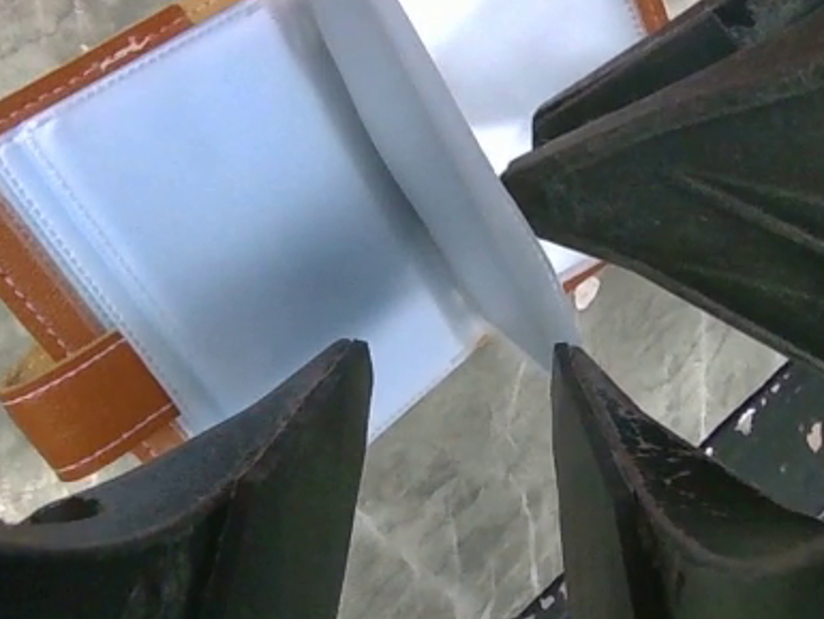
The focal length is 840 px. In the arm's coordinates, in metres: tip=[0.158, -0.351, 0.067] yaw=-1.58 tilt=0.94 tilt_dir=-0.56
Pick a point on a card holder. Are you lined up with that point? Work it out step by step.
Card holder: pixel (548, 11)
Where the gripper would land if it went straight down: (373, 327)
Gap right in the picture ≈ 0.036 m
Gap up in the picture ≈ 0.071 m
Picture right, in the arm's axes = (cos(yaw), sin(yaw)) = (cos(-1.58), sin(-1.58)) = (-0.009, -1.000)
Picture up, in the arm's axes = (-sin(yaw), cos(yaw)) = (1.000, -0.009)
Move = gap right × picture right + gap up × picture up = 0.036 × (-0.009, -1.000) + 0.071 × (1.000, -0.009) = (0.071, -0.037) m
New position = tip + move = (0.158, -0.351) + (0.071, -0.037) = (0.229, -0.388) m
Distance to move = √(0.071² + (-0.037)²) = 0.080 m
Lined up (within 0.02 m)? 0.080 ≥ 0.02, so no
